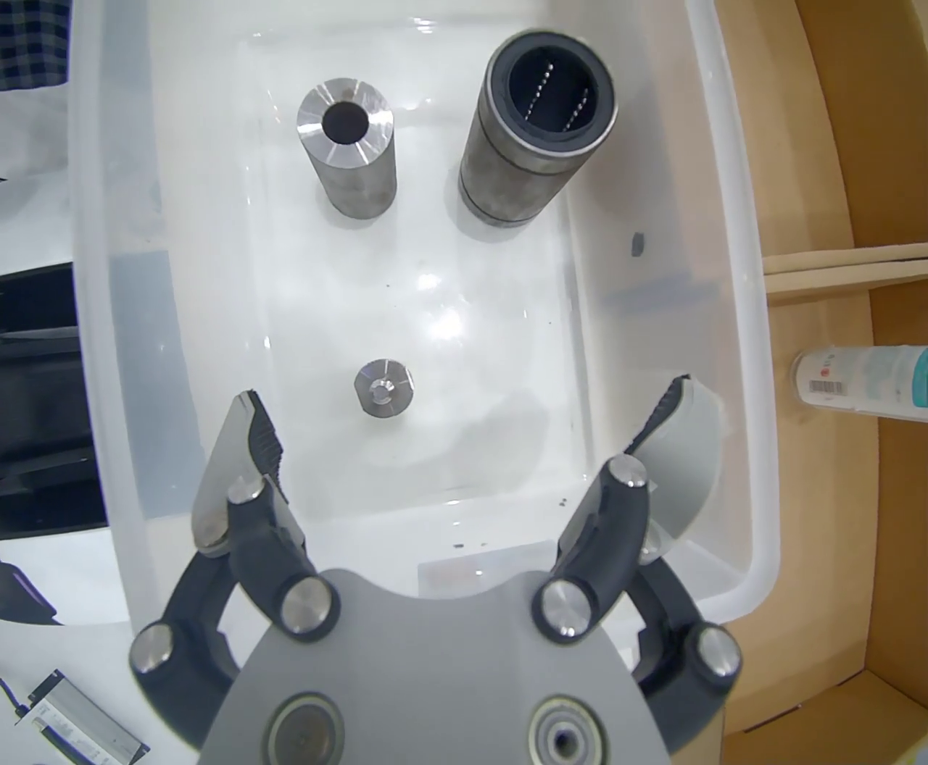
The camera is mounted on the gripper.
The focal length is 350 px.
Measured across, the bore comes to two centimetres.
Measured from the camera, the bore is fourteen centimetres away.
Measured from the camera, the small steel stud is fourteen centimetres away.
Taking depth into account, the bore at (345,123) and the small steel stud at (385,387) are eleven centimetres apart.
